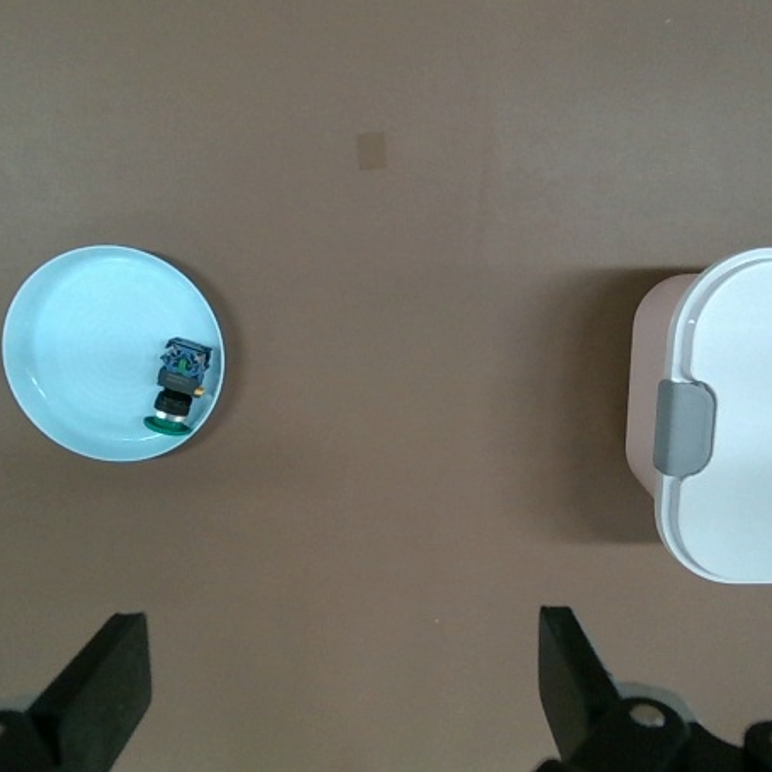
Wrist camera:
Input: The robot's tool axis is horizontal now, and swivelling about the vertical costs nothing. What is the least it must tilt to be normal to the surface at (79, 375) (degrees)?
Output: 89°
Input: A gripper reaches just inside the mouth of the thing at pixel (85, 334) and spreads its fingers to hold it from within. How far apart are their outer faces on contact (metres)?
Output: 0.17 metres
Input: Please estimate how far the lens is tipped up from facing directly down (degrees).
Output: 12°
